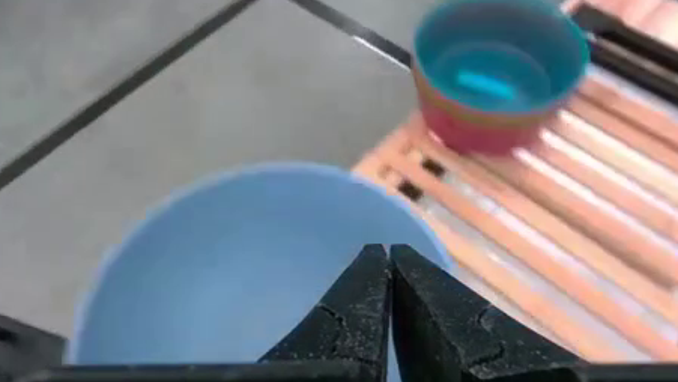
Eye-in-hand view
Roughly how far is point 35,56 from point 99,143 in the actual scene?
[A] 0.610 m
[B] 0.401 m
A
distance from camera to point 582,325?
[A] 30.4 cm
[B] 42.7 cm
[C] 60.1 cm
A
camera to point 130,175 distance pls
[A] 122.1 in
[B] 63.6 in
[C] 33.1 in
B
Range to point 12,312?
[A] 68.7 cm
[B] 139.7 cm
B
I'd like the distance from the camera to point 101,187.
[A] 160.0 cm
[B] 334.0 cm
A
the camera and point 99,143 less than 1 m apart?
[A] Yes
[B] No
B
